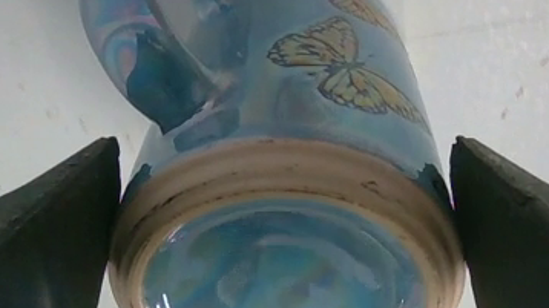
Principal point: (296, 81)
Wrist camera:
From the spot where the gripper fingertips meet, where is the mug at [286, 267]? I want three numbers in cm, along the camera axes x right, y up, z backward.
(0.0, -2.1, 2.5)

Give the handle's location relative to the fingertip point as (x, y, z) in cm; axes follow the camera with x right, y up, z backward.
(-2.7, 1.9, 1.6)

